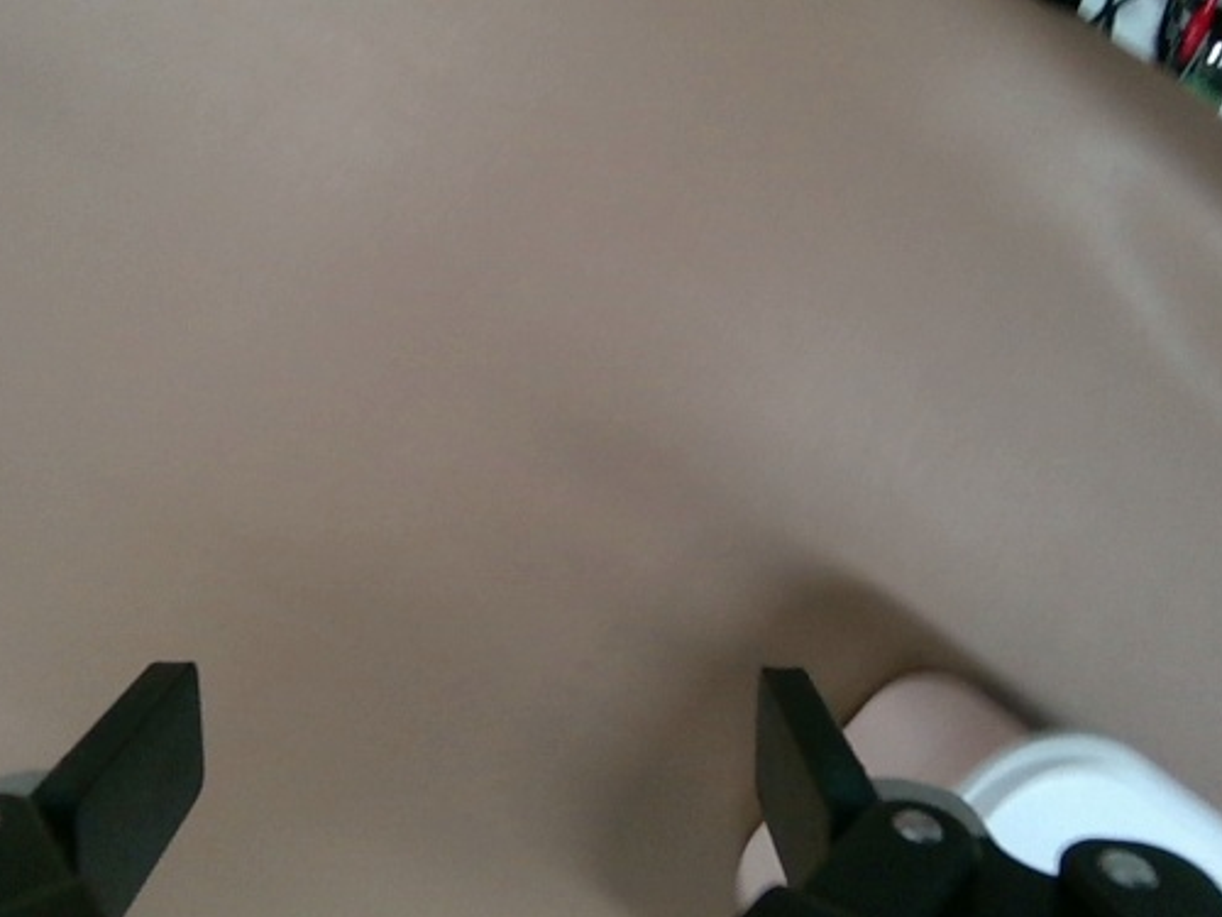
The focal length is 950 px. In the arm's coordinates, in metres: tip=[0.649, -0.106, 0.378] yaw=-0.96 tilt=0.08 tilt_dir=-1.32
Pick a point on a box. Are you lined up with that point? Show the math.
Box: at (1118, 791)
Where the gripper would land: (468, 392)
Gap right in the picture: about 0.293 m
Gap up in the picture: about -0.174 m
Picture right, in the arm's axes = (cos(yaw), sin(yaw)) = (cos(-0.96), sin(-0.96)) = (0.574, -0.819)
Picture up, in the arm's axes = (-sin(yaw), cos(yaw)) = (0.819, 0.574)
Move = gap right * picture right + gap up * picture up = 0.293 * (0.574, -0.819) + (-0.174) * (0.819, 0.574) = (0.026, -0.340) m
Target = tip + move = (0.649, -0.106) + (0.026, -0.340) = (0.675, -0.446) m
Length of the move = sqrt(0.026^2 + (-0.340)^2) = 0.341 m
Lined up (within 0.02 m)? 0.341 >= 0.02, so no
